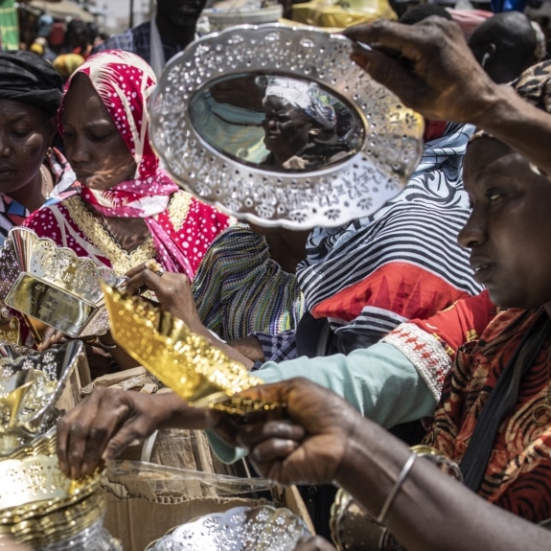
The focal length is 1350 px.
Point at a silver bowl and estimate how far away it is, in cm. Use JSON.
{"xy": [236, 533], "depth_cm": 149.0}
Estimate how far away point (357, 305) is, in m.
1.836
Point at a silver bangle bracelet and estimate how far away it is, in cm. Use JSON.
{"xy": [396, 488], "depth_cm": 123.7}
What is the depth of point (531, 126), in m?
1.264
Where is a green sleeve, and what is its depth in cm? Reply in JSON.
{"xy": [356, 383], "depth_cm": 162.9}
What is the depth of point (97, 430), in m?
1.439
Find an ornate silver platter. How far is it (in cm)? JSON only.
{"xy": [281, 127], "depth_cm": 150.2}
